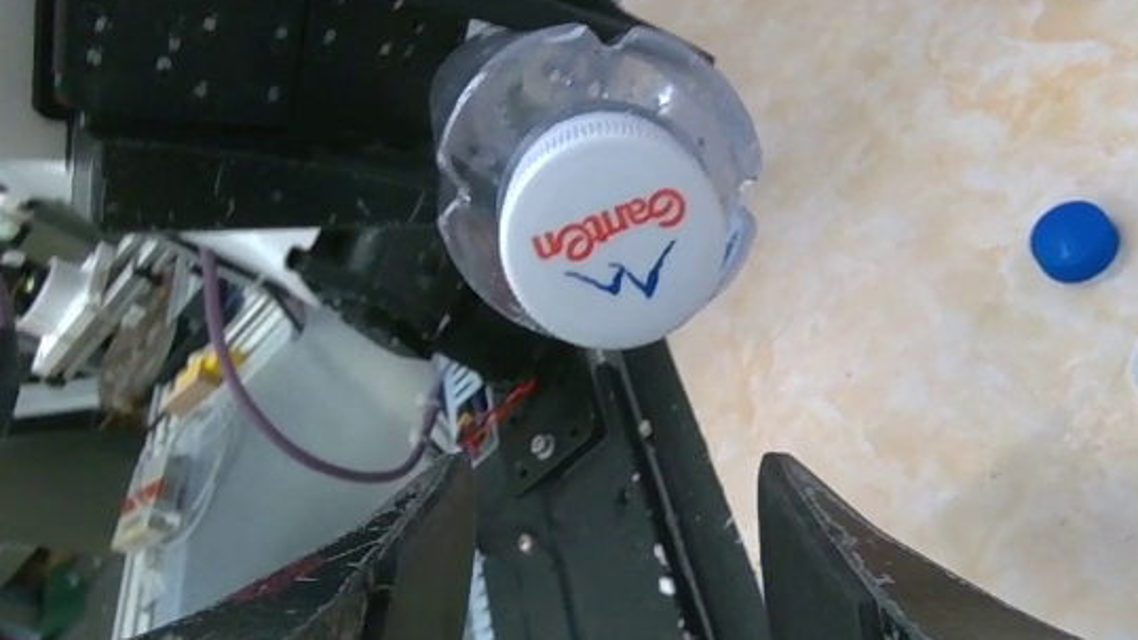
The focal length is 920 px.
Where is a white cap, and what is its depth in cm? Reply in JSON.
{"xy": [613, 224], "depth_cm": 12.4}
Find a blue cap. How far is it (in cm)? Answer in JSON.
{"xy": [1073, 243], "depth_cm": 33.9}
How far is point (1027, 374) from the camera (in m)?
0.345
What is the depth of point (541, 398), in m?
0.531
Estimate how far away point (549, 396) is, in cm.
52.5
